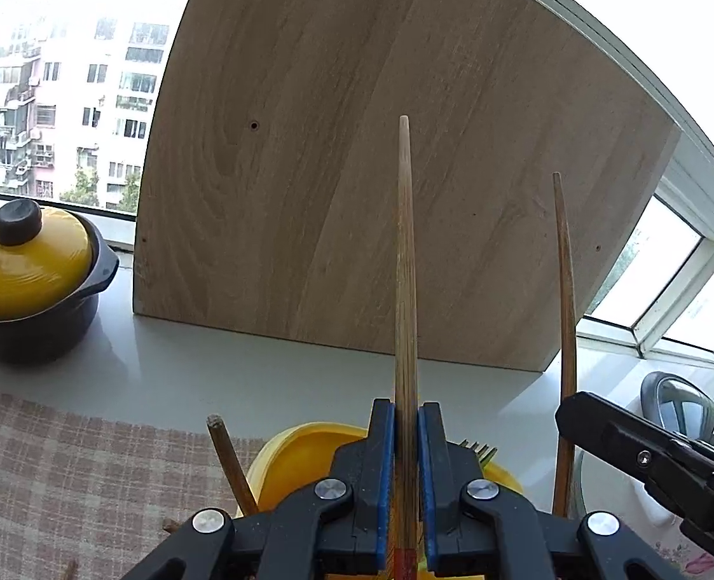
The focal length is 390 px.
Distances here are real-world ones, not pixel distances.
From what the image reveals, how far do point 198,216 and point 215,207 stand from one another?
18mm

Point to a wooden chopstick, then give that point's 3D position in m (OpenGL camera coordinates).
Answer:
[405,319], at (0.017, -0.010, -0.135)

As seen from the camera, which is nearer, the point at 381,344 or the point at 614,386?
the point at 381,344

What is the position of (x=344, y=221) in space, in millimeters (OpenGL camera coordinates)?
(-12, 62, -354)

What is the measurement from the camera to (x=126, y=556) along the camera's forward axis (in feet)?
0.614

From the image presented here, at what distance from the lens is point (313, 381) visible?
1.261ft

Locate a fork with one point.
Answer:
(478, 453)

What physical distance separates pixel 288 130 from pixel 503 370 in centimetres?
40.7

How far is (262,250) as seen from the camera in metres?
0.355

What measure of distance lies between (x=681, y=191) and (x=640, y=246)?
0.180m

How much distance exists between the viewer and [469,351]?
47.6cm

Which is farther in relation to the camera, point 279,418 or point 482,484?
point 279,418

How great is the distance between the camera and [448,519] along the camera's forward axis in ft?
0.219

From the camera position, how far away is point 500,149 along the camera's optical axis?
33.8cm

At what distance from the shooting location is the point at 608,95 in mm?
315

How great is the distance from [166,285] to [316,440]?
0.827 ft

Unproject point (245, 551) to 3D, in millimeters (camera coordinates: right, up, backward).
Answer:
(-23, -49, -61)

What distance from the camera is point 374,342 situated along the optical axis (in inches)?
17.24

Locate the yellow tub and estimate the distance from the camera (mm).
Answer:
(287,472), 181 mm

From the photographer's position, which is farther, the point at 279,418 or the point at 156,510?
the point at 279,418
